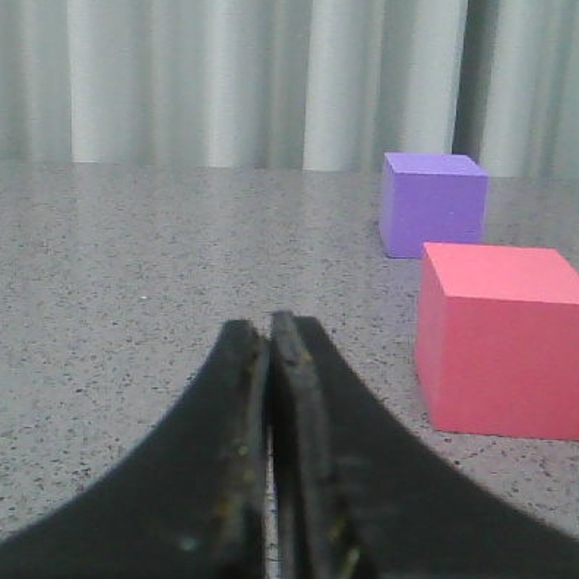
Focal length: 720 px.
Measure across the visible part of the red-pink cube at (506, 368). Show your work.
Physical size ~ 8.2 cm
Edges: (502, 435), (515, 247)
Size in pixels = sqrt((515 - 502)**2 + (435 - 247)**2) = 188 px
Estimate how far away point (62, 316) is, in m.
0.387
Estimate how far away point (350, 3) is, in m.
0.672
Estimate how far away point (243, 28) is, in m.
0.681
